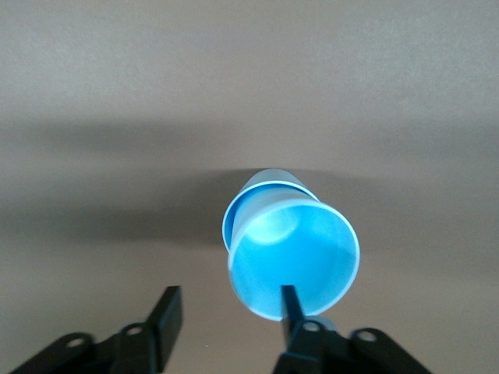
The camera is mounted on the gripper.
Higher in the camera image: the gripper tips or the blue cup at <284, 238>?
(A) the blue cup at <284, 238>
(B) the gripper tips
A
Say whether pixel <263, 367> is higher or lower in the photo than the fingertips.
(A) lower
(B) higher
A
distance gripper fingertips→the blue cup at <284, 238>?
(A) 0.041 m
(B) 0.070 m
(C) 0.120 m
C
